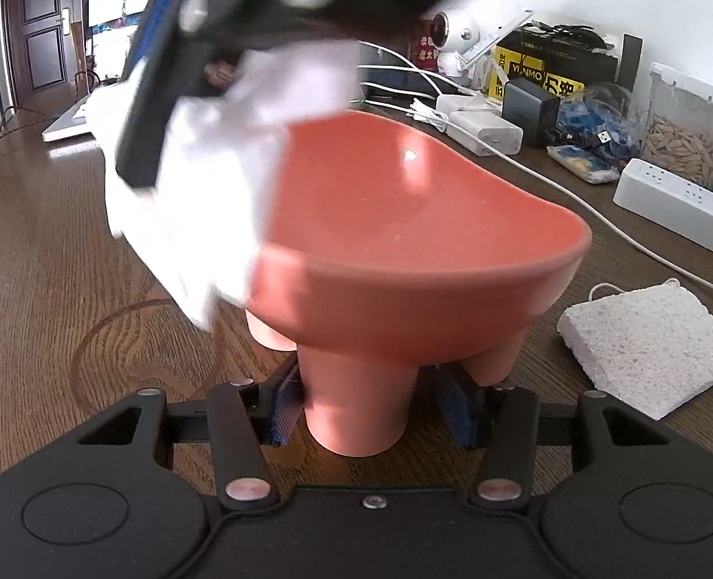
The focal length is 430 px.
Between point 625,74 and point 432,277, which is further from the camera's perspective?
point 625,74

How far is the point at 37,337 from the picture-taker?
0.170 m

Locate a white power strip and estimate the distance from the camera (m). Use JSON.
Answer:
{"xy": [707, 224], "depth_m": 0.245}

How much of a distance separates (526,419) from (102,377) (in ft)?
0.537

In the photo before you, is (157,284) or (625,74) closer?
(157,284)

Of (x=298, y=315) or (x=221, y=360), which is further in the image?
(x=221, y=360)

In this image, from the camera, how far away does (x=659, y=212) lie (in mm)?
275

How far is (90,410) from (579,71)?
21.38 inches

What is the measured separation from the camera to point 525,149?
1.248 ft

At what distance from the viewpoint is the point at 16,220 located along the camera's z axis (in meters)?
0.256

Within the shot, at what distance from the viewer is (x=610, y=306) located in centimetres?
18.4

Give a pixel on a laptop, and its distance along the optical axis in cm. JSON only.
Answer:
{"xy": [77, 115], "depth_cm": 44.0}

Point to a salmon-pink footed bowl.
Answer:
(421,224)

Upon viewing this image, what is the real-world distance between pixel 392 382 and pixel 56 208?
30.4 centimetres

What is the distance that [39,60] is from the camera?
297.0cm

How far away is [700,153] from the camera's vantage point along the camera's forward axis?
304 millimetres

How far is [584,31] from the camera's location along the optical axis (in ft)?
1.259

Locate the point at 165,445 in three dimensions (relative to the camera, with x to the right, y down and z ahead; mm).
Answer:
(-41, 33, 79)

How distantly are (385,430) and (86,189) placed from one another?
0.310 meters

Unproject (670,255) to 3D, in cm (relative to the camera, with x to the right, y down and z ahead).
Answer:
(22.7, -2.2, 24.6)

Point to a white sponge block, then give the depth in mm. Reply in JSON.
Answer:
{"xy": [650, 345], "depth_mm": 168}
